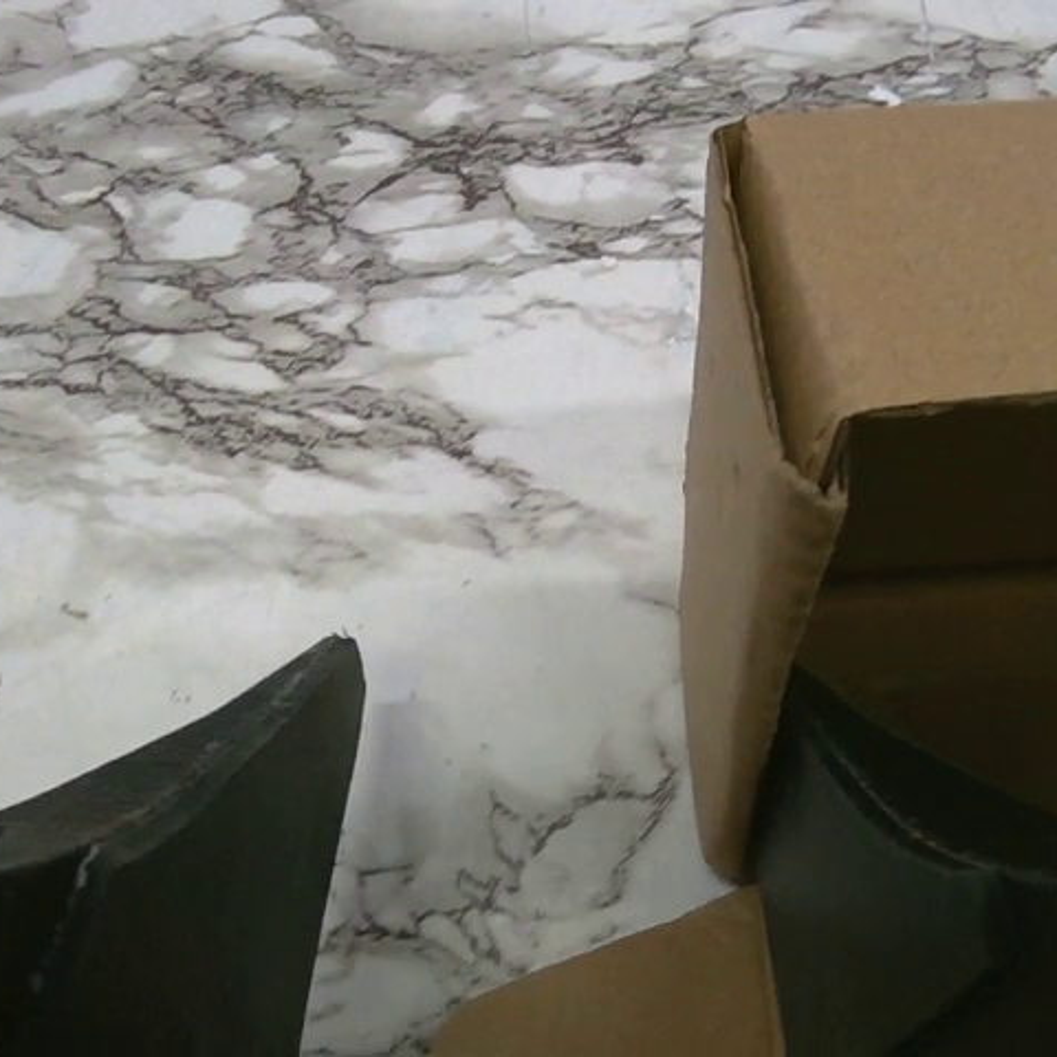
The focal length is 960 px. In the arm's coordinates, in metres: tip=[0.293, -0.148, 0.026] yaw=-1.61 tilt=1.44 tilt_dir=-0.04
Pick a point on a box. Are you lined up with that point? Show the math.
Box: pixel (970, 534)
Where the gripper would land if lowered vertically: (551, 698)
Error right in the picture ≈ 0.072 m
Error up in the picture ≈ 0.023 m
Picture right, in the arm's axes = (cos(yaw), sin(yaw)) = (cos(-1.61), sin(-1.61)) = (-0.039, -0.999)
Picture up, in the arm's axes = (-sin(yaw), cos(yaw)) = (0.999, -0.039)
Move = error right × picture right + error up × picture up = 0.072 × (-0.039, -0.999) + 0.023 × (0.999, -0.039) = (0.020, -0.073) m
Goal = tip + move = (0.293, -0.148) + (0.020, -0.073) = (0.313, -0.221) m
Distance to move = √(0.020² + (-0.073)²) = 0.076 m
Lined up (within 0.02 m)? 0.076 ≥ 0.02, so no
